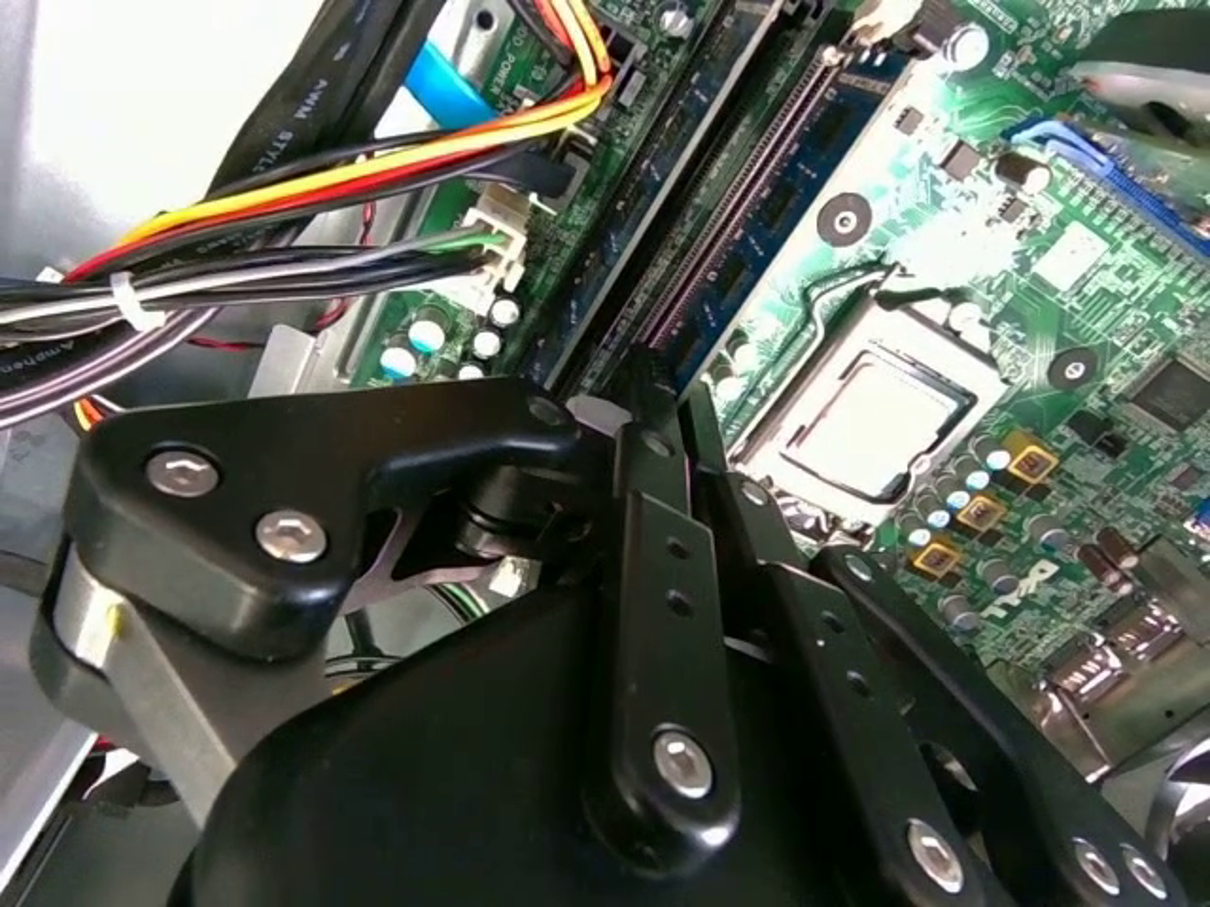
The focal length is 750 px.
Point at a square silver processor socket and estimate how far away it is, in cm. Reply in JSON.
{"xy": [872, 414], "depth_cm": 18.4}
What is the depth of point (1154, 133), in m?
0.13
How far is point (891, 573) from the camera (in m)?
0.22
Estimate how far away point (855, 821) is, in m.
0.07
